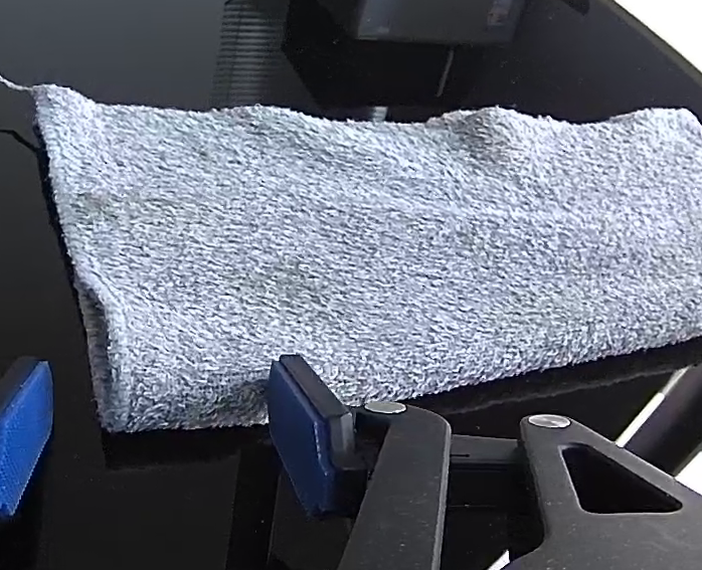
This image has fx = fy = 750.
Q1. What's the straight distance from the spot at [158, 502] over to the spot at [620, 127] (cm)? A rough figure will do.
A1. 28cm

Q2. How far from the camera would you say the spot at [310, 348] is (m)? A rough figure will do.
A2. 0.21m

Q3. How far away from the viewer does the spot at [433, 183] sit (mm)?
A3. 278mm

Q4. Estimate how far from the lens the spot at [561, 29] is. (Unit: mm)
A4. 447mm

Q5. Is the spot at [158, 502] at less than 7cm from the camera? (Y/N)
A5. N

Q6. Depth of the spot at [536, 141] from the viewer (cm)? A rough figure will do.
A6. 31cm

